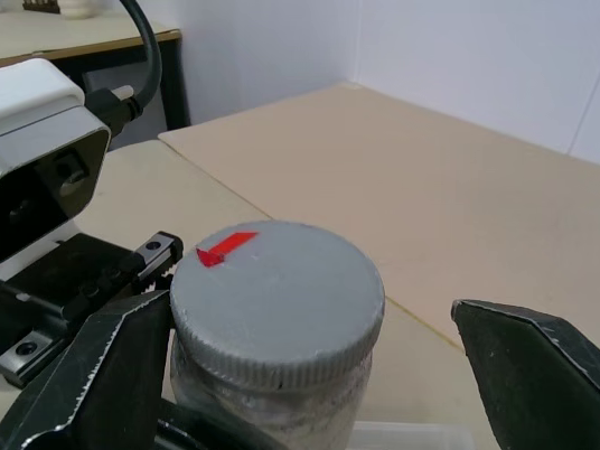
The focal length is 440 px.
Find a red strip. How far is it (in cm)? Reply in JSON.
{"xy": [209, 258], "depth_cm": 9.8}
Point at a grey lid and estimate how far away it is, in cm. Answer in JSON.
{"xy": [284, 316], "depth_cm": 9.5}
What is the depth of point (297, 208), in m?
0.494
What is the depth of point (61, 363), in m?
0.066
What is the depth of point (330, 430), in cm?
10.6
